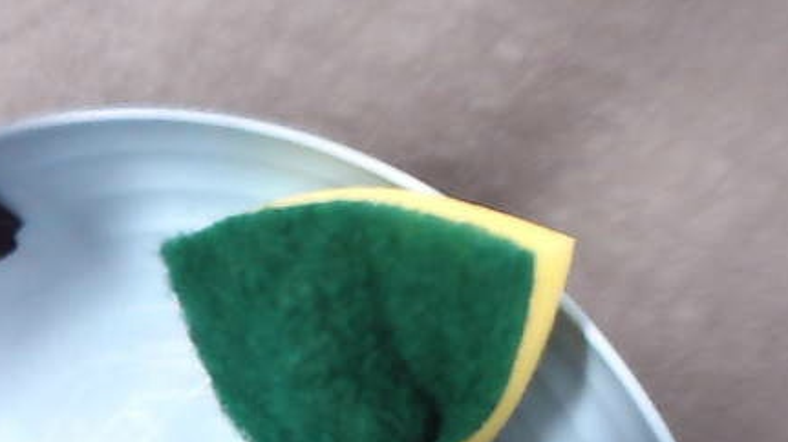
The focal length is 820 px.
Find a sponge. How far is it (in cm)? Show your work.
Position in the image: (372, 322)
Edge pixels: (171, 277), (521, 394)
Apparent span = sqrt((521 - 171)^2 + (394 - 277)^2) = 369 px
Actual span: about 6.8 cm
Depth = focal length * actual span / apparent span = 820 * 6.8 / 369 = 15.1 cm
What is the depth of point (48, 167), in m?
0.18
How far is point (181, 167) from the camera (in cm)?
18.4
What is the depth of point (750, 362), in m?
0.30
